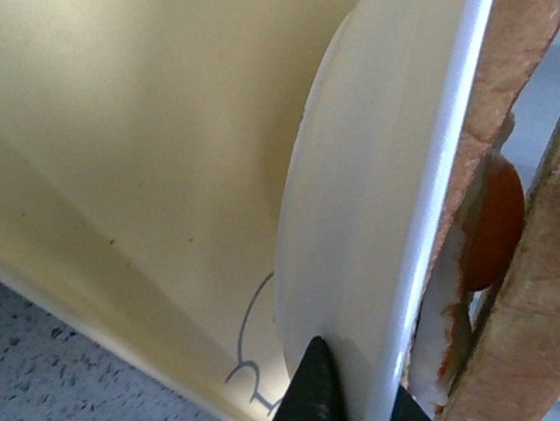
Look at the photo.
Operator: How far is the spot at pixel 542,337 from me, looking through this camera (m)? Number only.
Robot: 0.101
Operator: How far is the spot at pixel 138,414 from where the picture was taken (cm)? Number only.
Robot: 14.8
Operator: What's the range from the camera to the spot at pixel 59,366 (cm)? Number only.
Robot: 12.1
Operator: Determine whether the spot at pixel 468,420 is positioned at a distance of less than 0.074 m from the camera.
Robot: No
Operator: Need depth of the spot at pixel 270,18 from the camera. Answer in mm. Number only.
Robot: 150
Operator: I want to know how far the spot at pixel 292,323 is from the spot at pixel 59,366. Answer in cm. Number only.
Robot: 5.4
